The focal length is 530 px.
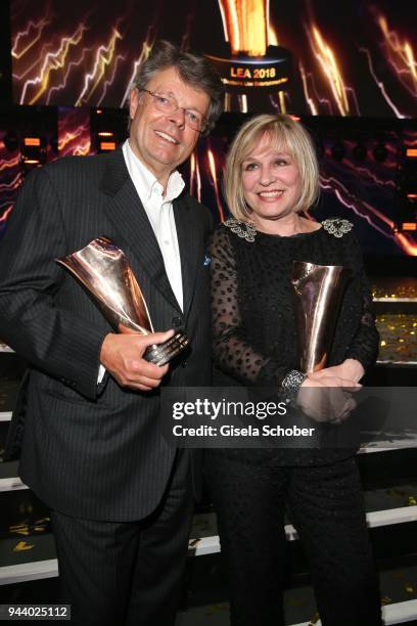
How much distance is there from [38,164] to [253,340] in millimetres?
6765

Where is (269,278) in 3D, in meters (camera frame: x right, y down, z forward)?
(0.16, -0.09, 1.41)

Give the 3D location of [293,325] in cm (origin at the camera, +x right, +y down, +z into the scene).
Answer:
(22, 3, 138)

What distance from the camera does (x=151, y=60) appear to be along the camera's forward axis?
4.71ft

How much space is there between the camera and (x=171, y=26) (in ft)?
15.9

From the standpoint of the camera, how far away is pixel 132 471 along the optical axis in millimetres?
1300

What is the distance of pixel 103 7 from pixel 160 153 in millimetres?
4172

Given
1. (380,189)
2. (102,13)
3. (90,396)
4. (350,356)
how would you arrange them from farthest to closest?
(380,189) > (102,13) > (350,356) > (90,396)

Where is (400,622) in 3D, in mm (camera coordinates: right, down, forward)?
(716, 1155, 1994)

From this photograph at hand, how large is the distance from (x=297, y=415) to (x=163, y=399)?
346mm

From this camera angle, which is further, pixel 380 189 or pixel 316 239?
pixel 380 189

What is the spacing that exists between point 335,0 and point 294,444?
5010 millimetres

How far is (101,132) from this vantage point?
22.6ft

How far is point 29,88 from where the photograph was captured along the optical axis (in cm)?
476

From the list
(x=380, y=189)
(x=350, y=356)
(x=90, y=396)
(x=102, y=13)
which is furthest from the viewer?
(x=380, y=189)

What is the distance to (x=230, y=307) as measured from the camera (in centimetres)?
137

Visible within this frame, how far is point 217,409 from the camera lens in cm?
140

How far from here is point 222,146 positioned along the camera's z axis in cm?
814

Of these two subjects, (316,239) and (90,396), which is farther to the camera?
(316,239)

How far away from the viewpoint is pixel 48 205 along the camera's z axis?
119 cm

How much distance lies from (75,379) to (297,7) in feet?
16.4

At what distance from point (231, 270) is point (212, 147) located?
714cm

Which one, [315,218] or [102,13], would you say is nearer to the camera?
[102,13]
